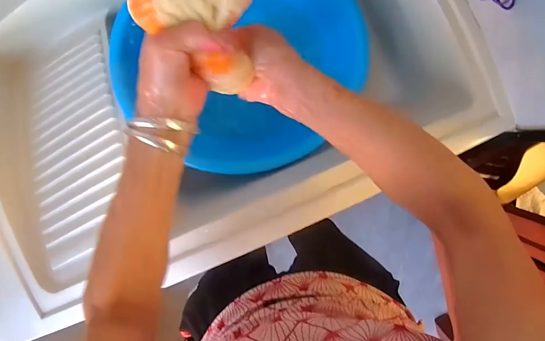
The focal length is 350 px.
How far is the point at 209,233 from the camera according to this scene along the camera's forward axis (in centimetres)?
41.0

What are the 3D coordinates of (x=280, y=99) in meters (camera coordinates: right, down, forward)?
(0.008, -0.067, 0.323)

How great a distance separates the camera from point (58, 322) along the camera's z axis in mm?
391

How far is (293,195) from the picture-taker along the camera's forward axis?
16.43 inches

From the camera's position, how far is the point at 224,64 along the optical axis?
0.936 ft

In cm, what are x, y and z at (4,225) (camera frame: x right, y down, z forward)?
(-38.6, 6.8, 38.2)

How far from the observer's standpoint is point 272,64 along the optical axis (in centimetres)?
31.3

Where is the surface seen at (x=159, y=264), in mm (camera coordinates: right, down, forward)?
(-99, 80, 281)

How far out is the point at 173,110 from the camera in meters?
0.269

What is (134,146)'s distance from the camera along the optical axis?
10.66 inches

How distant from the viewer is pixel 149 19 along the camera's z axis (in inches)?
9.47

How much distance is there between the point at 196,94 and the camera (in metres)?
0.290

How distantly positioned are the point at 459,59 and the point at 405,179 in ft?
0.914
